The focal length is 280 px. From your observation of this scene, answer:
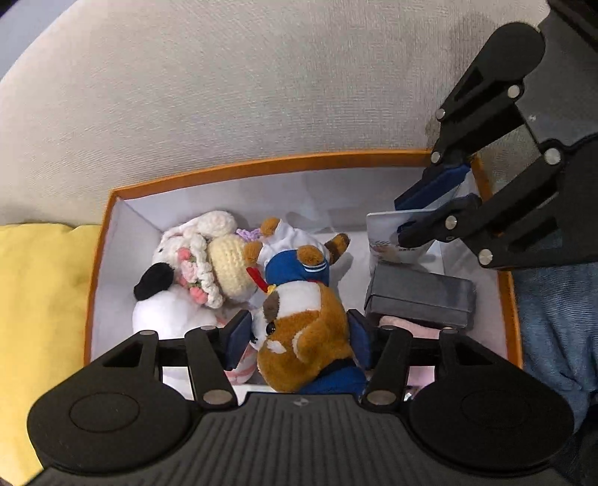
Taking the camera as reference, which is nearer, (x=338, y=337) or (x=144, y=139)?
(x=338, y=337)

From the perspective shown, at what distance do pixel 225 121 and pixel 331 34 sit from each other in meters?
0.093

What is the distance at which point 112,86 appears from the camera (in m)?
0.145

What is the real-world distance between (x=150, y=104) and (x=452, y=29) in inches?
8.12

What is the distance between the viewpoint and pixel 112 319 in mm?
190

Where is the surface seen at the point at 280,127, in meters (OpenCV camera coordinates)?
(-0.015, -0.082, 0.180)

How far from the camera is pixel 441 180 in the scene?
135mm

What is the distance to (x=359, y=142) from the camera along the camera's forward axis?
0.183 meters

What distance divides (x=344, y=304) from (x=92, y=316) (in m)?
0.210

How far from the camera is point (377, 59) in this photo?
0.133 metres

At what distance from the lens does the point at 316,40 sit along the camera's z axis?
0.126 metres

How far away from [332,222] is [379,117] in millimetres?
102

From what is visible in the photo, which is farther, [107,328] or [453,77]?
[107,328]

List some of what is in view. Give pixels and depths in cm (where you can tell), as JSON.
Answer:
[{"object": "orange-rimmed box", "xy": [261, 164]}, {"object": "yellow cushion", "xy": [40, 299]}, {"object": "brown plush dog", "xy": [302, 329], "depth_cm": 12.5}, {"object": "black ear", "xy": [154, 282], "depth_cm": 17.5}, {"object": "beige sofa cushion", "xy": [261, 75], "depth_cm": 14.7}, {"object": "dark grey case", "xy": [418, 299]}]

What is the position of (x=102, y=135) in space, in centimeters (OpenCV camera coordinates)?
(-17.2, -9.6, 18.1)

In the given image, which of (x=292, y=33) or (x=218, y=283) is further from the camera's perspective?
(x=218, y=283)

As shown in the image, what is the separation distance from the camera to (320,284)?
0.142 meters

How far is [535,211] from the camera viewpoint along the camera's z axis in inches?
2.87
